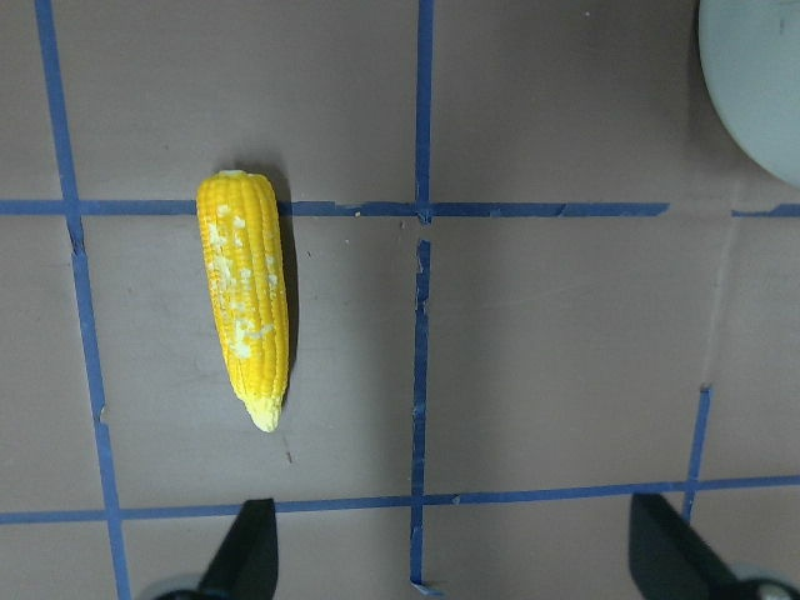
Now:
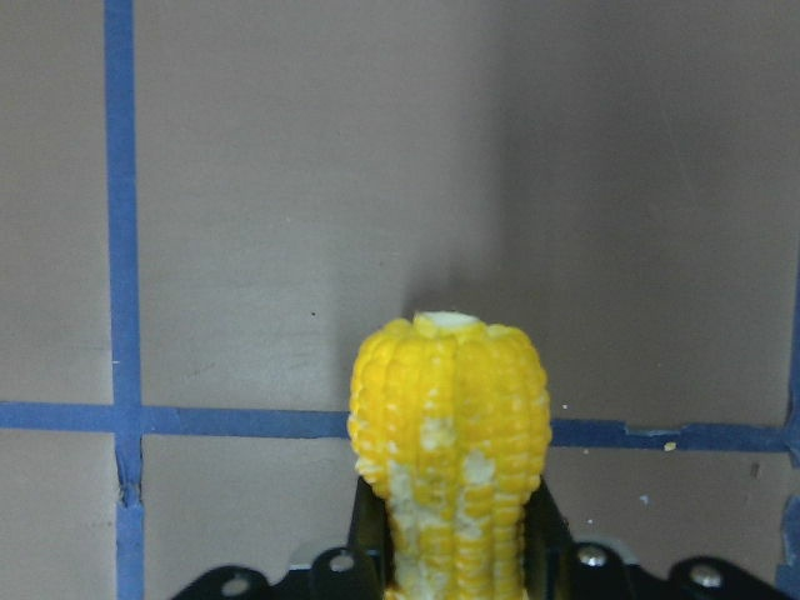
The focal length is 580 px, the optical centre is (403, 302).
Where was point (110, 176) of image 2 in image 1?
[46, 72]
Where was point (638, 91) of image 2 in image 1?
[328, 26]
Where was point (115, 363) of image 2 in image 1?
[61, 176]
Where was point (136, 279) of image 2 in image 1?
[67, 130]
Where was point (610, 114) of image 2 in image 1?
[315, 38]
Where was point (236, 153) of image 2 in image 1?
[115, 59]
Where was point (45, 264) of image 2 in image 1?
[14, 122]
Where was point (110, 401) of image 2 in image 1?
[61, 198]
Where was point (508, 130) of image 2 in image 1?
[262, 47]
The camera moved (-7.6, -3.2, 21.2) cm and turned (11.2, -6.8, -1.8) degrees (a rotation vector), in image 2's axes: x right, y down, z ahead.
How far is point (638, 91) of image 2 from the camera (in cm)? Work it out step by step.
Same point in image 1: (328, 26)
Lens distortion: small
Without the rotation = (328, 26) rotated by (-11.2, 6.8, 1.8) degrees = (407, 155)
Shift in x = 407 − 638 = -231 px
Pixels from centre = 407 − 403 = 4 px
Depth = (focal length × move right − pixels from centre × move ahead) / shift = (580 × (-7.6) − 4 × 21.2) / (-231) = (-4408 − 84.8) / (-231) = -4492.8 / (-231) = 19.4 cm
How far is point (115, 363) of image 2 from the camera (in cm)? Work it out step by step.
Same point in image 1: (61, 176)
Lens distortion: small
Without the rotation = (61, 176) rotated by (-11.2, 6.8, 1.8) degrees = (157, 287)
Shift in y = 287 − 363 = -76 px
Pixels from centre = 287 − 302 = -15 px
Depth = (focal length × move down − pixels from centre × move ahead) / shift = (580 × (-3.2) − (-15) × 21.2) / (-76) = (-1856 − (-318)) / (-76) = -1538 / (-76) = 20.2 cm
